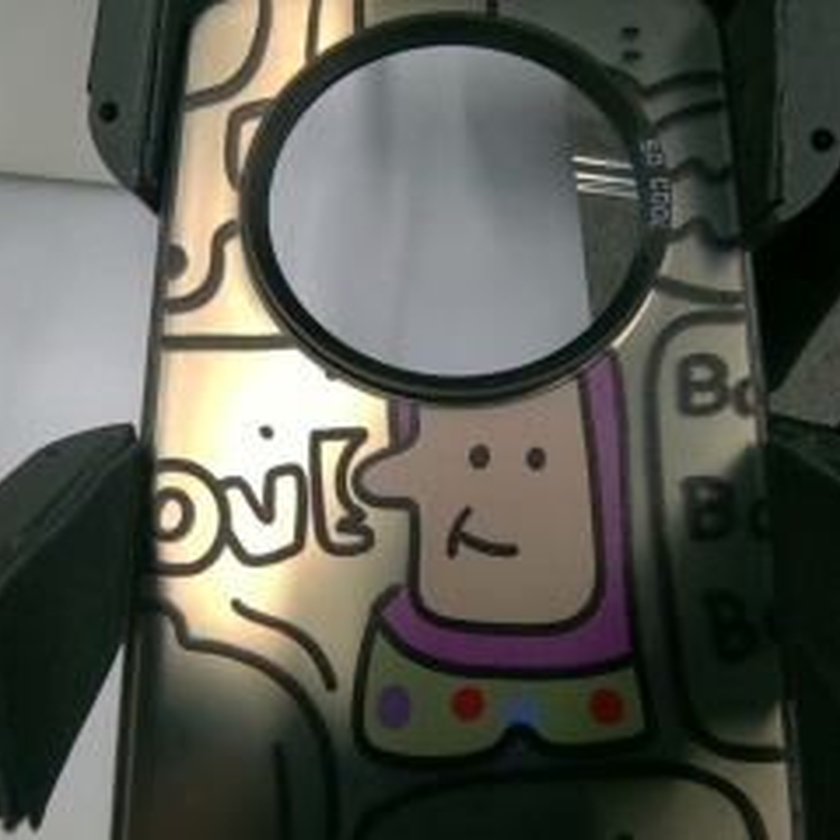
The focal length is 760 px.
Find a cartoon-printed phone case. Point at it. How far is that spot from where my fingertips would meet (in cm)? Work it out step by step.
Where the fingertips would meet: at (432, 471), depth: about 11.4 cm
Cartoon-printed phone case: at (453, 645), depth: about 8.1 cm
Forward = object depth - fingertip depth = 8.1 - 11.4 = -3.3 cm
Right of the fingertips: about 0.0 cm
Down from the fingertips: about 1.7 cm
Straight-line distance = sqrt(forward^2 + right^2 + down^2) = sqrt((-3.3)^2 + 0.0^2 + 1.7^2) = 3.7 cm
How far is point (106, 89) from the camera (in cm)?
10.3
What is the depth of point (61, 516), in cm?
7.1
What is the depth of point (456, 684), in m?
0.080
